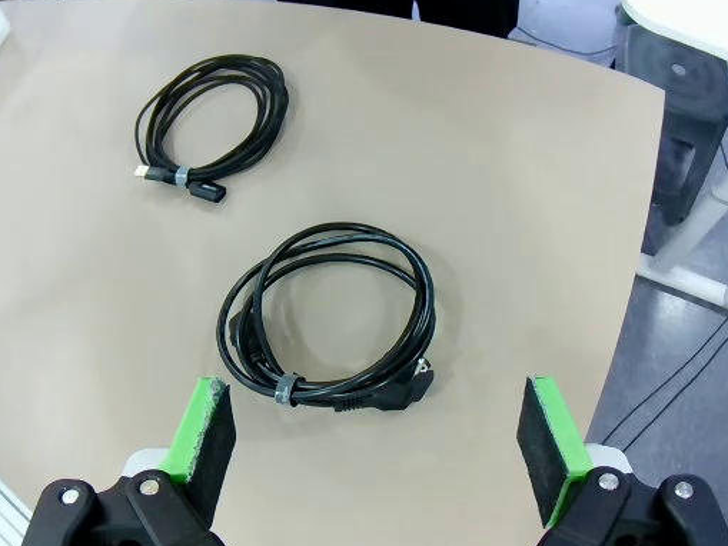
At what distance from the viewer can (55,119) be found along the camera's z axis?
1.781ft

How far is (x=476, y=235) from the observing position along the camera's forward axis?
1.286 feet

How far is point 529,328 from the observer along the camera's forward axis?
0.360 meters

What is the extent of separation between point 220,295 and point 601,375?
0.304 m

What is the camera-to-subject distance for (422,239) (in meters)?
0.398

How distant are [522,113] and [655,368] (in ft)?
3.249

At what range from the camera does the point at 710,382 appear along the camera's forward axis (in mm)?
1078

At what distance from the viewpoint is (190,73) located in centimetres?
48.9

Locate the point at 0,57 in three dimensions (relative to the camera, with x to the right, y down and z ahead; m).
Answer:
(-0.596, -0.354, 0.640)

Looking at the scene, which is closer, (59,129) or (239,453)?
(239,453)

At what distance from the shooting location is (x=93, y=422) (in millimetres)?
397

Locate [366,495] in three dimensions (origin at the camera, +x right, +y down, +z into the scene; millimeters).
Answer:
(2, 157, 341)

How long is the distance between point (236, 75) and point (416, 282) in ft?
0.993

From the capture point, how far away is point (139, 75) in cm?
53.2

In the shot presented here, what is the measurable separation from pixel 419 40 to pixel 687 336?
3.574 ft

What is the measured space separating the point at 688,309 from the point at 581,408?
1067mm

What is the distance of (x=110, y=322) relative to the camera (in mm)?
427

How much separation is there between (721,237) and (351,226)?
127.6 centimetres

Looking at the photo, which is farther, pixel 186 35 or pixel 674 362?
pixel 674 362

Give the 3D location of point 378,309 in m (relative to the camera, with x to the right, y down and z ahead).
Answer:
(0.011, 0.027, 0.386)

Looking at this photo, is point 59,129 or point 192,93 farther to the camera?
point 59,129

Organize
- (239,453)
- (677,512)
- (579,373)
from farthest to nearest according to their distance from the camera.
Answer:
(239,453) > (579,373) > (677,512)

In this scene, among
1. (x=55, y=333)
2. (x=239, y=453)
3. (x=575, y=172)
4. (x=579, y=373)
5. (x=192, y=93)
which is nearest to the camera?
(x=579, y=373)
